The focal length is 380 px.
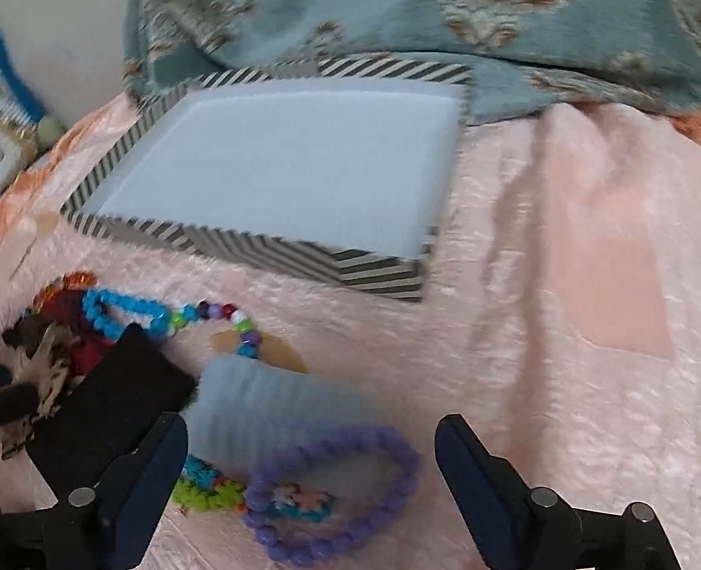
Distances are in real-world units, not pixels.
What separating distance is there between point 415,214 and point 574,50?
10.94 inches

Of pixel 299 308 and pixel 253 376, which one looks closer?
pixel 253 376

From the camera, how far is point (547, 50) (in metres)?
0.29

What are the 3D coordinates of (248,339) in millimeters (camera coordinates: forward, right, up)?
(195, -54, -29)

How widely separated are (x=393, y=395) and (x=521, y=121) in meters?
0.26

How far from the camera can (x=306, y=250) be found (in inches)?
7.44

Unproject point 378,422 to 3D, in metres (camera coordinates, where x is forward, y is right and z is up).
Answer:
(0.134, 0.011, -0.051)

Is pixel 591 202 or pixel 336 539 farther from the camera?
pixel 591 202

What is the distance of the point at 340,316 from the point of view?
0.660 ft

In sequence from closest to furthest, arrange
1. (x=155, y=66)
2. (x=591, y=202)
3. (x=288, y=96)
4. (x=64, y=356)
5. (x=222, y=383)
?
1. (x=222, y=383)
2. (x=64, y=356)
3. (x=591, y=202)
4. (x=288, y=96)
5. (x=155, y=66)

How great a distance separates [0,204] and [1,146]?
26.5 centimetres

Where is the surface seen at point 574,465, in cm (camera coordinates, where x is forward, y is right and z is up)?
(13.0, 10.0, -7.4)

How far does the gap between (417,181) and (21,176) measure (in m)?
0.59

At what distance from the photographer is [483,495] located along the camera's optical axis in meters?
0.07

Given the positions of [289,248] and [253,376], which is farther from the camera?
[289,248]

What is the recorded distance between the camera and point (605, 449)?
0.13 meters

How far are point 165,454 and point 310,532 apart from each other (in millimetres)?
90

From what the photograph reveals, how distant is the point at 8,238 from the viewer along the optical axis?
344 millimetres

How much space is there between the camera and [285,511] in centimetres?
13.0

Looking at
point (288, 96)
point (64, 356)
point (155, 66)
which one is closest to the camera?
point (64, 356)

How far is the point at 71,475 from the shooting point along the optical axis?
0.14 metres

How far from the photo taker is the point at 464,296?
197 mm

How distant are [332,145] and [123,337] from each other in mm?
212
